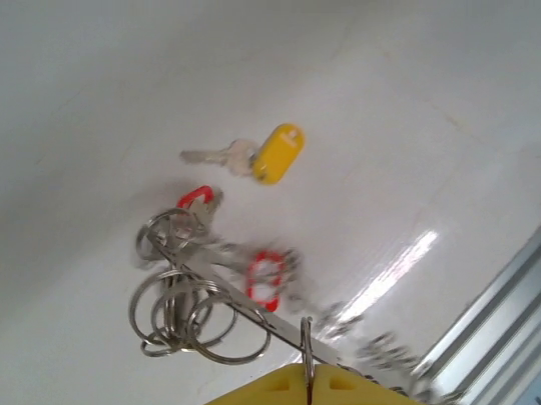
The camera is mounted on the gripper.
Query: Estimate the yellow tag at (283, 145)'s real width, not how big it looks in the image. (in inches) Reply in plain English.
Result: The estimated width of the yellow tag at (283, 145) is 0.9 in.
Query: In the real world, how long is the yellow tag at (283, 145)? (in inches) Reply in plain English.
Result: The real-world length of the yellow tag at (283, 145) comes to approximately 1.9 in.
Query: How far back from the lens is the yellow tag at (283, 145)? (in inches) Reply in plain English.
Result: The yellow tag at (283, 145) has a depth from the camera of 10.8 in.
